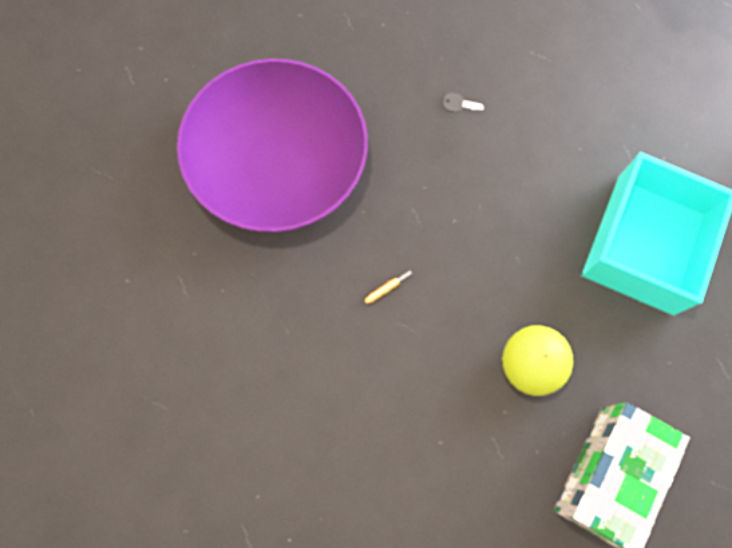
Query: closest to cam between the key at x=458, y=103 and the box at x=622, y=476?
Result: the box
Query: What's the distance to the bin at x=660, y=235 from the camera position, in cm?
Result: ~73.4 centimeters
Query: Tell me the distance between the camera and the point at x=641, y=259. Give it in cm.
Result: ~72.7 centimeters
Query: How far is the point at x=291, y=100 from where the picture was taken, in cm?
Result: ~76.5 centimeters
Query: Distance of the point at x=676, y=357 from the lens, in cm?
Result: ~70.3 centimeters
Query: Distance of the point at x=731, y=194 from the lens, in cm?
Result: ~67.9 centimeters
Query: depth from camera for the point at x=618, y=217
Give it in cm.
Result: ~67.5 centimeters
Query: Can you tell how far the point at x=226, y=199 is from the camera, in cm?
Result: ~73.5 centimeters
